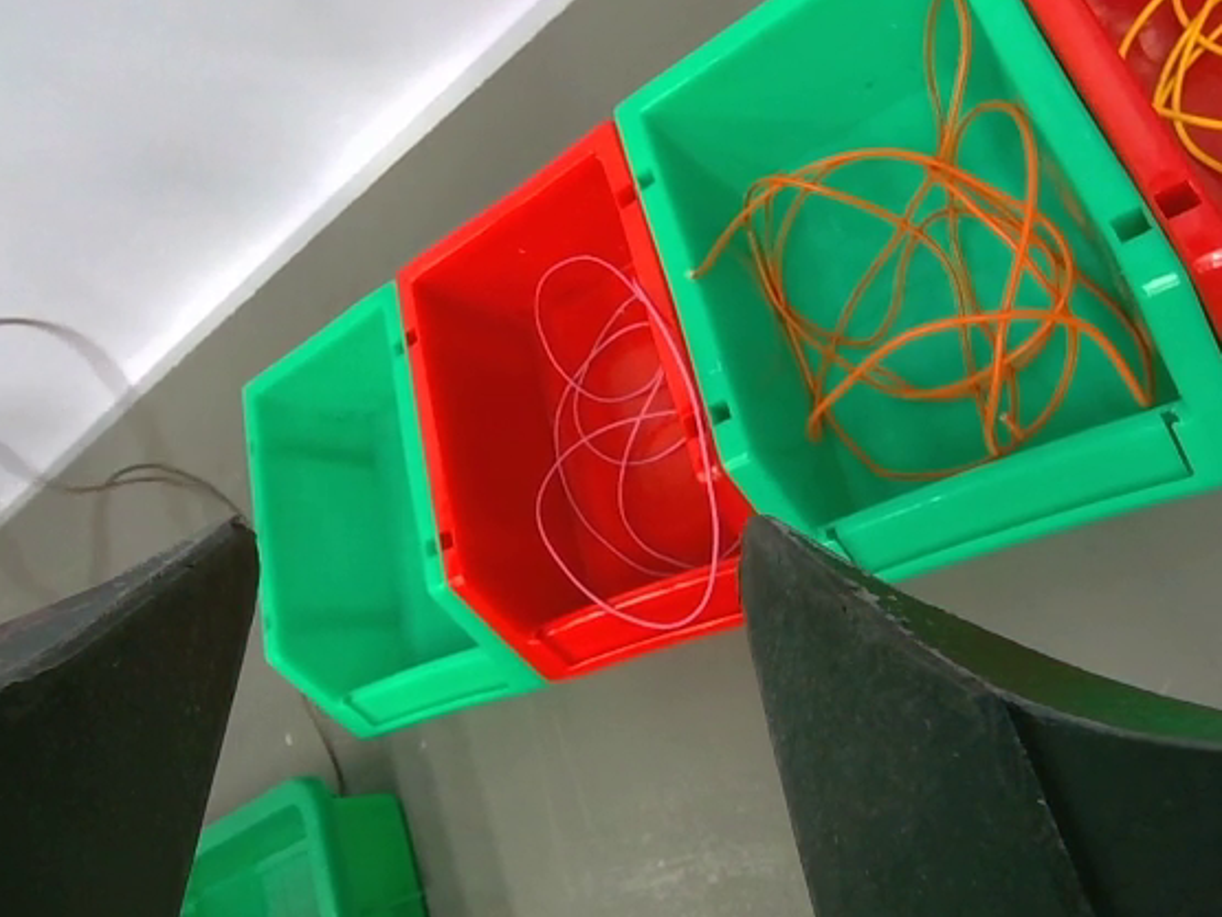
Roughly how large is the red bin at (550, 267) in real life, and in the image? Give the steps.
True span ≈ 18.2 cm
Opposite edges: (483, 215), (637, 655)
Span in pixels = √((637 − 483)² + (655 − 215)²) = 466 px
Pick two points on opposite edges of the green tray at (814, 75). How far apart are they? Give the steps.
True span ≈ 18.4 cm
Opposite edges: (744, 18), (1051, 528)
Span in pixels = √((1051 − 744)² + (528 − 18)²) = 595 px
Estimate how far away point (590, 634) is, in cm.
32.6
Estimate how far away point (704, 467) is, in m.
0.262
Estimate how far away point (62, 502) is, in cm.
76.8
